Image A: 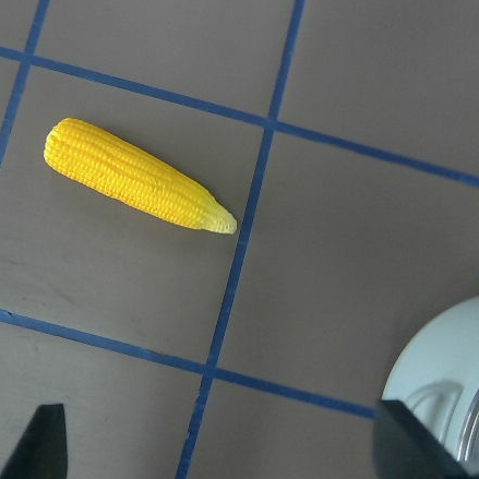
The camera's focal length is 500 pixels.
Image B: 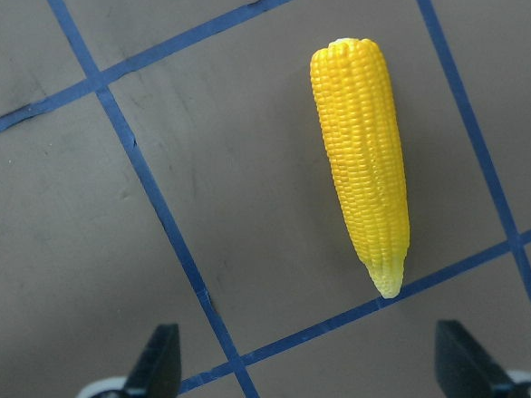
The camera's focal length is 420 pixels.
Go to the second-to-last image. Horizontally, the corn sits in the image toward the left.
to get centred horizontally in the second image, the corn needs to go left.
